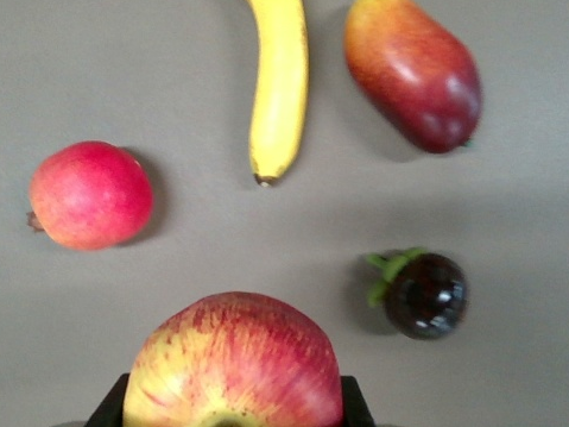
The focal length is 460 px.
Input: What's the range from the camera to the point at <242, 73> (millimetres)? Leave out the unit.
Output: 352
Input: What's the range from the camera to the point at <385, 107> (millimetres)? Leave out the unit.
Output: 318
Input: What's the range from the camera to the point at <155, 228> (millimetres)? Leave out the unit.
Output: 356
Input: What's the range from the camera to the point at <304, 50> (millimetres)? Leave out the unit.
Output: 317
Input: What's the range from the camera to the point at <166, 284> (millimetres)? Leave out the unit.
Output: 358
Input: What's the range from the camera to the point at <193, 400> (millimetres)? Leave out the unit.
Output: 118
Input: What is the distance between the point at <242, 73> and the point at <385, 107>, measured point to point (millimetres)? Leave out the unit.
Output: 111
